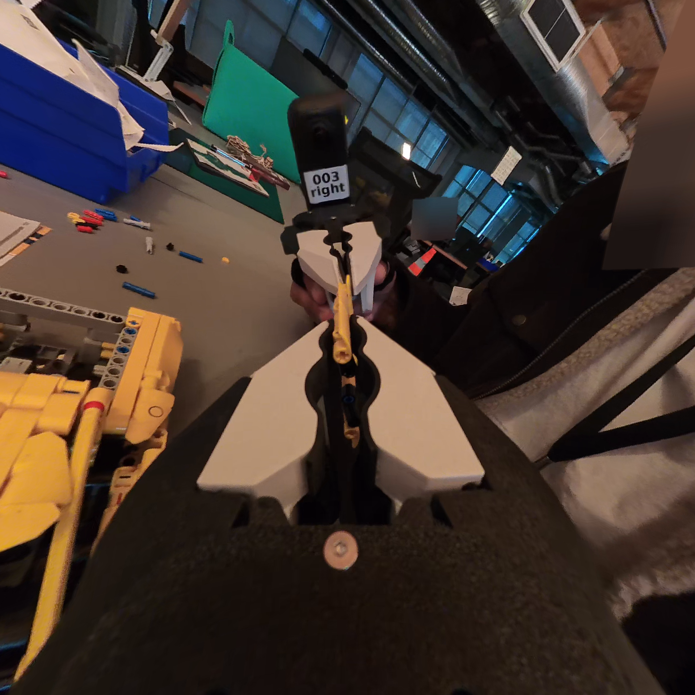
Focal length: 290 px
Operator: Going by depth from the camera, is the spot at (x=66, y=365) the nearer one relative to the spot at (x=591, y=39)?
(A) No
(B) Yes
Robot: B
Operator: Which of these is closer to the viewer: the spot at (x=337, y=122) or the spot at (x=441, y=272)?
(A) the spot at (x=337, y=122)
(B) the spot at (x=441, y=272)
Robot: A
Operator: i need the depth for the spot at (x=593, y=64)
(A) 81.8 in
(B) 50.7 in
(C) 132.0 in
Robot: C
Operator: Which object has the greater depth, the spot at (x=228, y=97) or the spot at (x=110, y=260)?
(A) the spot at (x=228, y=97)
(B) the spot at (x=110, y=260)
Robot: A
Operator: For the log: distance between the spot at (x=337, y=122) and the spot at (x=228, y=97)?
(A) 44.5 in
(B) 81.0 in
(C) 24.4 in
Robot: A
